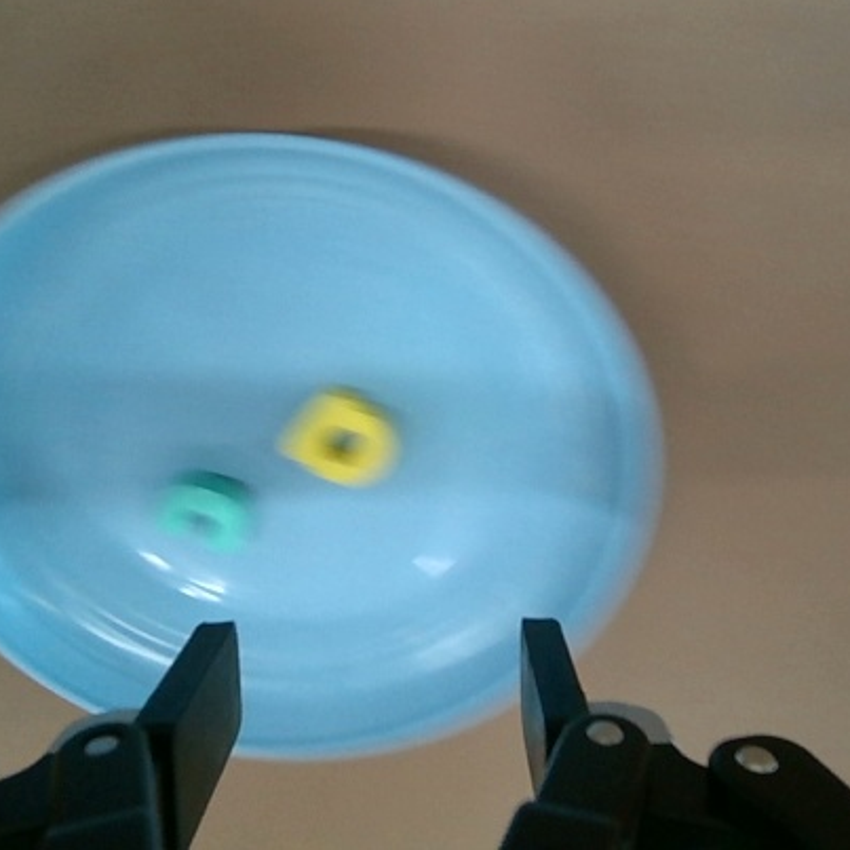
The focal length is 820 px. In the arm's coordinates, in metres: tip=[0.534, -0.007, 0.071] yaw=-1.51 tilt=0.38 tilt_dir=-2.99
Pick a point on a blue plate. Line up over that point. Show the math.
Blue plate: at (138, 323)
Spot straight below the gripper: (385, 450)
Offset right in the picture ≈ -0.065 m
Offset up in the picture ≈ 0.040 m
Picture right, in the arm's axes = (cos(yaw), sin(yaw)) = (cos(-1.51), sin(-1.51)) = (0.061, -0.998)
Picture up, in the arm's axes = (-sin(yaw), cos(yaw)) = (0.998, 0.061)
Move = offset right * picture right + offset up * picture up = -0.065 * (0.061, -0.998) + 0.040 * (0.998, 0.061) = (0.036, 0.067) m
New position = tip + move = (0.534, -0.007) + (0.036, 0.067) = (0.570, 0.060) m
Distance to move = sqrt(0.036^2 + 0.067^2) = 0.076 m
Already lined up (within 0.02 m)? 0.076 >= 0.02, so no
